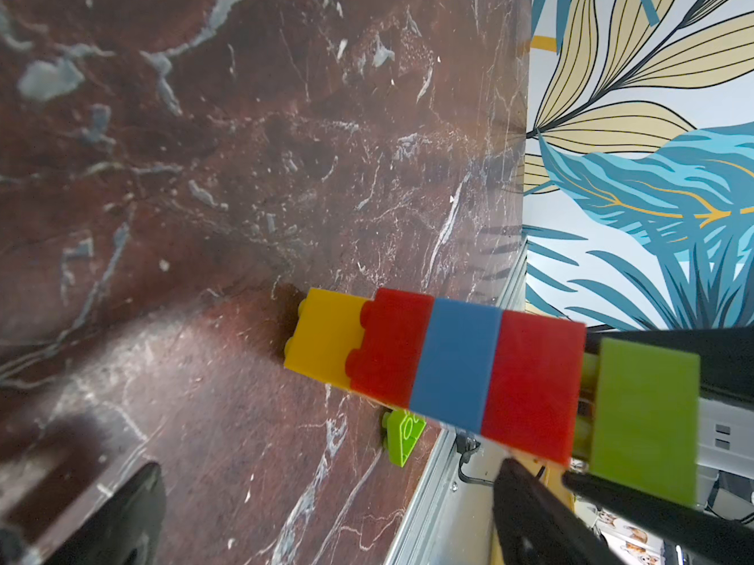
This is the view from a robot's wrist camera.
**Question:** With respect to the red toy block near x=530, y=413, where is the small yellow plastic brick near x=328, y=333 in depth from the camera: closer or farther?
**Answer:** farther

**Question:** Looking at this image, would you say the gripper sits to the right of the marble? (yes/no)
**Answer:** yes

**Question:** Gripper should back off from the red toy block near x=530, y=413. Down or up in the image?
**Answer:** down

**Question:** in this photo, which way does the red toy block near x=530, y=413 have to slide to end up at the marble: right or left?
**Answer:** left

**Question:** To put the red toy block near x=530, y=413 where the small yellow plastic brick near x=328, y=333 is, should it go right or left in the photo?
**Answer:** left

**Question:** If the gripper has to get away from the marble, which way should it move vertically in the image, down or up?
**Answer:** down

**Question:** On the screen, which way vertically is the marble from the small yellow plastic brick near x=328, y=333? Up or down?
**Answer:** up

